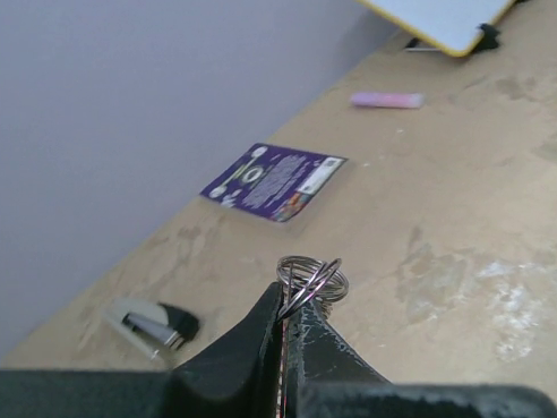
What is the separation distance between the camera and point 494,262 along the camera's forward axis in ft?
1.265

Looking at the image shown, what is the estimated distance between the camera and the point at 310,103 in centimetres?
76.8

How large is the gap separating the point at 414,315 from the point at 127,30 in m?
0.507

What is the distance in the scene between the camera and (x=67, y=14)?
560 millimetres

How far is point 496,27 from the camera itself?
0.662 meters

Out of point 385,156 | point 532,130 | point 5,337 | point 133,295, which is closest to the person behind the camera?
point 532,130

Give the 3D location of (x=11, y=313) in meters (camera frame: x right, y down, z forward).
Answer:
(-0.378, 0.148, 0.650)

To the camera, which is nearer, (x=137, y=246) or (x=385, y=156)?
(x=385, y=156)

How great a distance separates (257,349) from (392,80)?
0.673 metres

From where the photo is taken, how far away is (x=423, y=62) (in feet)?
2.256

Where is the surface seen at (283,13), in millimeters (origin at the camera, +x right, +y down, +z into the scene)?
(9, -310, 702)

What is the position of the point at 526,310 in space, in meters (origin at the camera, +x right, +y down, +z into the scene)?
(0.203, 0.083, 0.340)

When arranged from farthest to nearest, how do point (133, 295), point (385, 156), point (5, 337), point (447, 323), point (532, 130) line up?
point (5, 337) → point (133, 295) → point (385, 156) → point (532, 130) → point (447, 323)

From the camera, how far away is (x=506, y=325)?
34.0 cm

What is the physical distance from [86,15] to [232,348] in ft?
1.956

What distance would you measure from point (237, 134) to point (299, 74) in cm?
15.0

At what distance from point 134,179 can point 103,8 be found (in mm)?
230

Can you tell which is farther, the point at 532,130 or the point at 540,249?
the point at 532,130

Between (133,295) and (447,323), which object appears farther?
(133,295)

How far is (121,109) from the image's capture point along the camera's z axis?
630 mm

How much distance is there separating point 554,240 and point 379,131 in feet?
0.971

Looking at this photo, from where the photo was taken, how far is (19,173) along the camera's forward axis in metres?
0.594

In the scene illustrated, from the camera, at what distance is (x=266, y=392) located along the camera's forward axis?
0.064 meters
